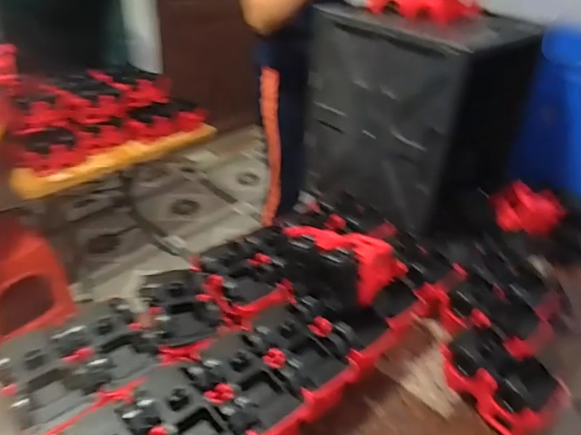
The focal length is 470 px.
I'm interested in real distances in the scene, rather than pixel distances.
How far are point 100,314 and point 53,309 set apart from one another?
42.49 inches

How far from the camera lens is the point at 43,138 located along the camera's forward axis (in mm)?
1321

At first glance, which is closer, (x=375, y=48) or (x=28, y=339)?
(x=28, y=339)

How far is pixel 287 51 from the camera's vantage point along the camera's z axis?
4.161 ft

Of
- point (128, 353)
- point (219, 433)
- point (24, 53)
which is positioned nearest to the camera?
point (219, 433)

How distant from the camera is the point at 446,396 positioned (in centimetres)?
69.6

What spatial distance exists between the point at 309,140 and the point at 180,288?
513mm

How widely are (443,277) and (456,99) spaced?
1.057 ft

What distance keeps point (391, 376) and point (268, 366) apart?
24.1 cm

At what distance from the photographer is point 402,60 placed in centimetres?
86.8

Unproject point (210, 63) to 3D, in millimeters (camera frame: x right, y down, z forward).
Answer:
(-449, -876, 2652)

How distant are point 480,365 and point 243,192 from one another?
1864 millimetres

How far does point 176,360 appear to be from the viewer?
613 millimetres

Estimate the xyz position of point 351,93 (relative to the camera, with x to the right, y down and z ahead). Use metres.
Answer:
(0.126, -0.255, 0.943)

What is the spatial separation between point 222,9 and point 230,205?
41.15 inches

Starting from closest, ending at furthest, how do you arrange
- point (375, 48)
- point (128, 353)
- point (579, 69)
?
point (128, 353), point (375, 48), point (579, 69)

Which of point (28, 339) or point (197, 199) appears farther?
point (197, 199)

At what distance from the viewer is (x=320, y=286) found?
689 millimetres

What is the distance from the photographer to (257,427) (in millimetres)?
547

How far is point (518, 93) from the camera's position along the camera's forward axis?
3.167 feet

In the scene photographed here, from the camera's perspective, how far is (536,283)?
30.91 inches

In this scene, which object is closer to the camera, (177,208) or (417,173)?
(417,173)

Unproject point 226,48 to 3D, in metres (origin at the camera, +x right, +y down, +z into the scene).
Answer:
(-0.349, -0.929, 2.550)
